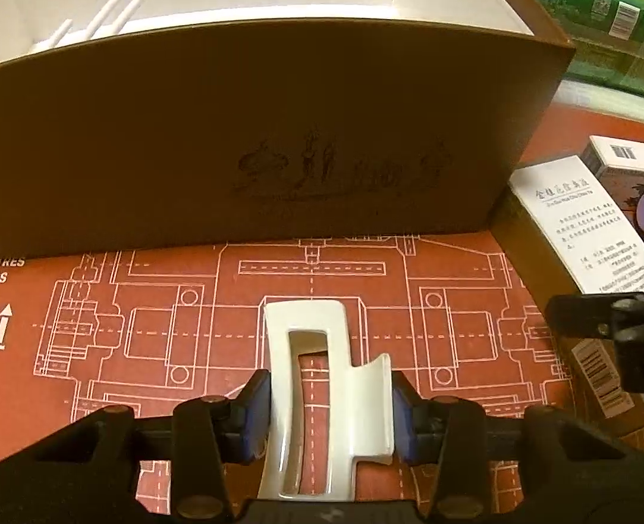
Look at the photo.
Query: Am I right that point column 100, row 423 is closer to the camera than point column 348, row 507, or not? (Y/N)
Result: N.
Query: I want to know how far point column 563, row 13 is from the camera.
Result: 255 mm.
Query: How far apart, point to point, are point column 101, row 352 and point column 631, row 168?
Result: 300 mm.
Query: From this vantage point, how far off is point column 631, row 168?
Result: 212 mm.
Query: closest to cam between point column 101, row 352 and point column 159, row 430?
Result: Point column 159, row 430.
